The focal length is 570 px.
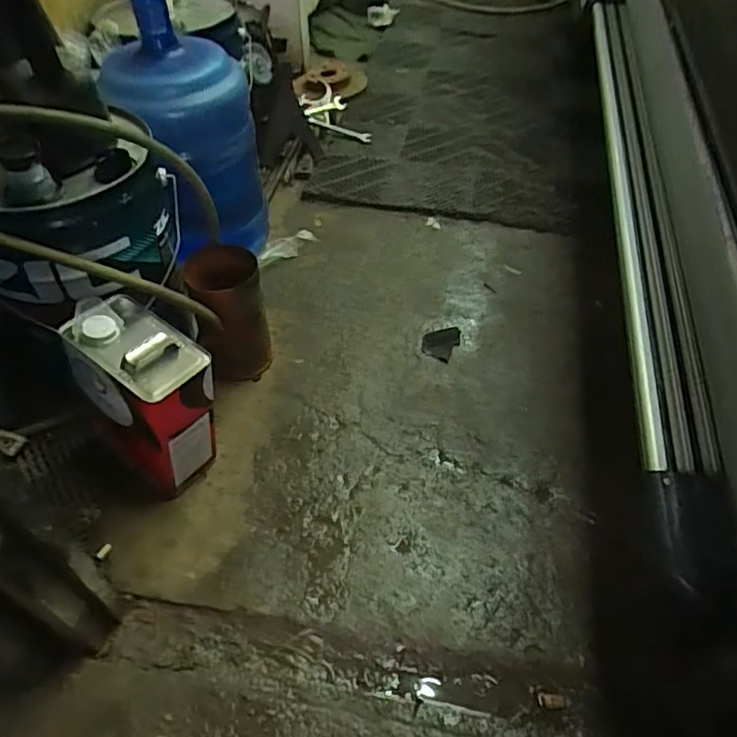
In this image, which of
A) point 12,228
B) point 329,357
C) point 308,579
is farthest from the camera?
point 329,357

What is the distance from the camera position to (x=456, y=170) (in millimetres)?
1438

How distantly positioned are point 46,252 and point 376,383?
54.4cm

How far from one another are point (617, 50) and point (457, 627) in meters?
1.156

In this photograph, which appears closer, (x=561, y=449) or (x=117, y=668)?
(x=117, y=668)

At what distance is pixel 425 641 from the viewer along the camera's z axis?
2.469 ft

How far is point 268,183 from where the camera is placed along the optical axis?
1.417m

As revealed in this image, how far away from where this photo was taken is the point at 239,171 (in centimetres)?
105.3

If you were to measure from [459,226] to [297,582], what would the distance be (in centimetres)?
86.9

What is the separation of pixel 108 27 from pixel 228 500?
34.47 inches

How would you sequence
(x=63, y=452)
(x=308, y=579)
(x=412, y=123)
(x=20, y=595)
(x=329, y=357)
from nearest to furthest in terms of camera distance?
(x=20, y=595) → (x=308, y=579) → (x=63, y=452) → (x=329, y=357) → (x=412, y=123)

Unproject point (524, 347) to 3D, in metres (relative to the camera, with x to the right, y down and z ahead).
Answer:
(0.290, -0.039, 1.066)

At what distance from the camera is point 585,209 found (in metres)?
1.339

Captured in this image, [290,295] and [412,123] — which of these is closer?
[290,295]

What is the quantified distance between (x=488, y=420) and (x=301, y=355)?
0.353 metres

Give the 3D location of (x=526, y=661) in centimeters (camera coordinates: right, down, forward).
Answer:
(20.3, 37.7, 73.7)

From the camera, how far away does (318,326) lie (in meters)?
1.090

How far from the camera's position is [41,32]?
0.644 metres

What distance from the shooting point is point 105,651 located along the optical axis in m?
0.743

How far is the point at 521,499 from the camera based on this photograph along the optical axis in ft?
2.906

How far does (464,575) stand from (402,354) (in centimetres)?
41.6

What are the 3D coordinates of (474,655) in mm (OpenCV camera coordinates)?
(138, 372, 743)
